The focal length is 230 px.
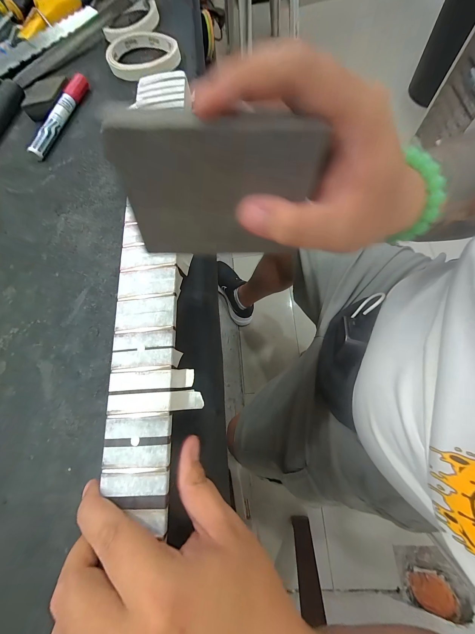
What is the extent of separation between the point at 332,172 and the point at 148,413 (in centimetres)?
18.2

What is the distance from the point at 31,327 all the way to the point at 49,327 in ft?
0.063

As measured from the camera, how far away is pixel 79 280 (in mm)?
231

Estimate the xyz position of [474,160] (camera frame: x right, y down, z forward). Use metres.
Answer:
(0.198, -0.131, 0.194)

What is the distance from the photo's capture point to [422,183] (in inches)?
6.19

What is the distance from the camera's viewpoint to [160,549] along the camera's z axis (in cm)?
12.1

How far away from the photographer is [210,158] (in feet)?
0.354

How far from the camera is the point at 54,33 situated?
0.354 metres

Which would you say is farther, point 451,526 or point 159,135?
point 451,526

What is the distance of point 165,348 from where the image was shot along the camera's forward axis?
16.9 cm

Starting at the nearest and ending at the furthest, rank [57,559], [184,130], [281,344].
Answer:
[184,130] < [57,559] < [281,344]

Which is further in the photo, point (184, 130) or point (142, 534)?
point (142, 534)

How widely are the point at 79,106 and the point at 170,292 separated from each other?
325 mm

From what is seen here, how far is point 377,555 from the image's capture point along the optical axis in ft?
2.511

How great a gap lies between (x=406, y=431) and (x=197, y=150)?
295 mm

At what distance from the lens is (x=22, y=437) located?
0.628 feet

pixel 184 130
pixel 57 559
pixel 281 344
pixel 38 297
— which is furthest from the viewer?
pixel 281 344

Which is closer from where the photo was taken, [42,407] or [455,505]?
[455,505]

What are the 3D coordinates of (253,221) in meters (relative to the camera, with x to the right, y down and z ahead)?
(0.009, -0.052, 0.125)

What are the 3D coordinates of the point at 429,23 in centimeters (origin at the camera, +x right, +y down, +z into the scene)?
(131.3, -200.4, 157.7)

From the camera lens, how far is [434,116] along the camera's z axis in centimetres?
90.4

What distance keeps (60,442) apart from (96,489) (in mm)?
66

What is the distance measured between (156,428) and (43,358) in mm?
141
